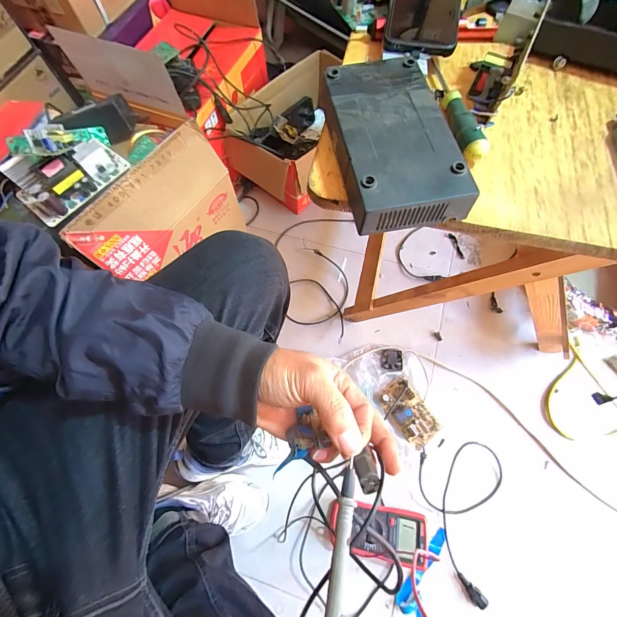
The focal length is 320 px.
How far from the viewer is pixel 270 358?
0.860 ft

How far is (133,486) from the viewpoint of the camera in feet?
0.996

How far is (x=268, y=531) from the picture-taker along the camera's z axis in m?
0.662

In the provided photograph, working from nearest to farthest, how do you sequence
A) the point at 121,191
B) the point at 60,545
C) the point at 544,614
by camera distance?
the point at 60,545
the point at 121,191
the point at 544,614

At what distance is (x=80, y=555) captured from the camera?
0.275 metres

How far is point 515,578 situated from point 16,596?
2.584ft

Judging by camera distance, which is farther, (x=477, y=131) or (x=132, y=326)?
(x=477, y=131)

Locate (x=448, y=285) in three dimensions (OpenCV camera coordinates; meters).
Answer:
(0.250, -0.040, 0.567)

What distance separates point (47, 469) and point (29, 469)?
0.058 ft

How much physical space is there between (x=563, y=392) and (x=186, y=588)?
33.04 inches

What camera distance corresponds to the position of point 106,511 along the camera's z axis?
0.291 m

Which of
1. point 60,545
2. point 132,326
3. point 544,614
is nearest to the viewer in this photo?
point 132,326

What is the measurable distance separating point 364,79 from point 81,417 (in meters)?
0.428

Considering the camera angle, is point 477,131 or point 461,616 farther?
point 461,616

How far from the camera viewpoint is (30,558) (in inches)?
10.78

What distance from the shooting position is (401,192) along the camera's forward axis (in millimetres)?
253

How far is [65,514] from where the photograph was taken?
0.934ft

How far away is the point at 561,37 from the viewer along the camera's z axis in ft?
1.104

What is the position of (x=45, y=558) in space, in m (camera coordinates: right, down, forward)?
(-0.230, 0.219, 0.278)

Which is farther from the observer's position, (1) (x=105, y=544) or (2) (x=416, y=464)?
(2) (x=416, y=464)

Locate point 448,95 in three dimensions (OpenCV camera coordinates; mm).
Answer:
(142, -217, 323)

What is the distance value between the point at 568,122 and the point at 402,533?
2.252ft

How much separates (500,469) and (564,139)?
0.655 meters
